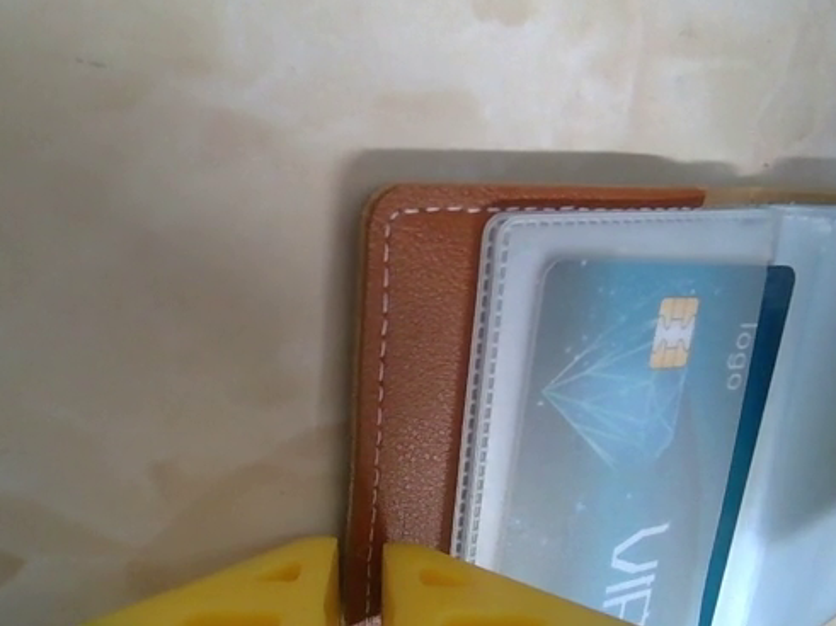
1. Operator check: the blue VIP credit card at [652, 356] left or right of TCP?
Measured against the claw, the blue VIP credit card lies right.
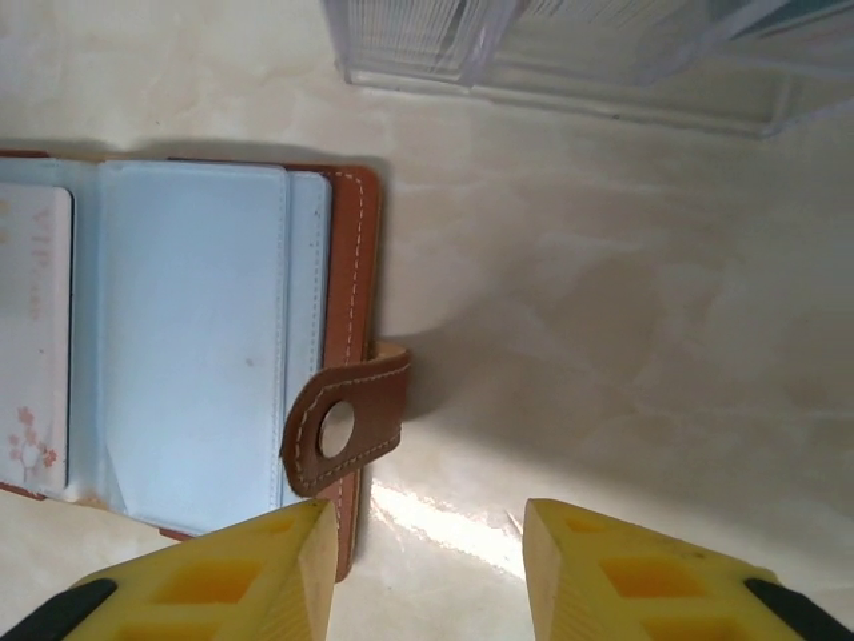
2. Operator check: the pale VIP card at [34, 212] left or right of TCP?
Measured against the claw, the pale VIP card lies left.
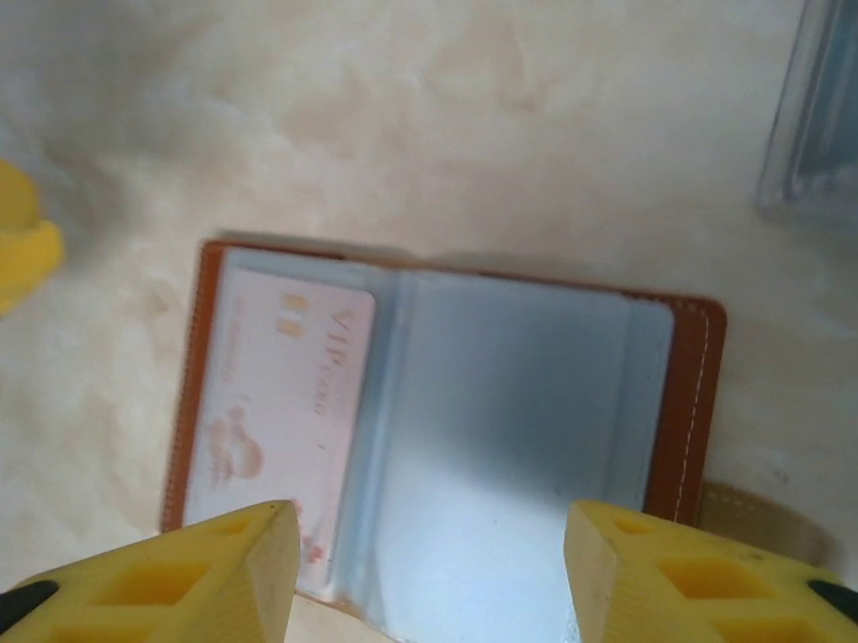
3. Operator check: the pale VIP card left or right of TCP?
Measured against the claw, the pale VIP card lies left.
